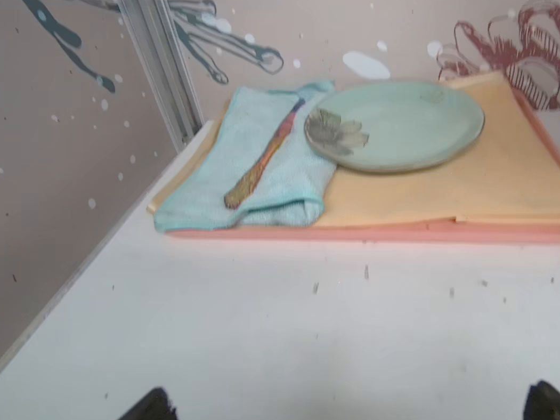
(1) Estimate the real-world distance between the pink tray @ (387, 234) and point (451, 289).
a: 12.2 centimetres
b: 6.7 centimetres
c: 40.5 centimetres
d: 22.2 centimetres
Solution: b
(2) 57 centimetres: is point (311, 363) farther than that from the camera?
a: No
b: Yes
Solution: a
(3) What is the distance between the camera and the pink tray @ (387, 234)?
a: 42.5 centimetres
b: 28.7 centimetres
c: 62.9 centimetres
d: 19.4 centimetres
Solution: b
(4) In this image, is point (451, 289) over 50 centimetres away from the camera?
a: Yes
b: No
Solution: b
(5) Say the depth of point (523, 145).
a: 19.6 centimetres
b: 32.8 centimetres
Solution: b
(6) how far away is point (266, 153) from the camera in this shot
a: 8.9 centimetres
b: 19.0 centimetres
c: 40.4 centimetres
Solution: c
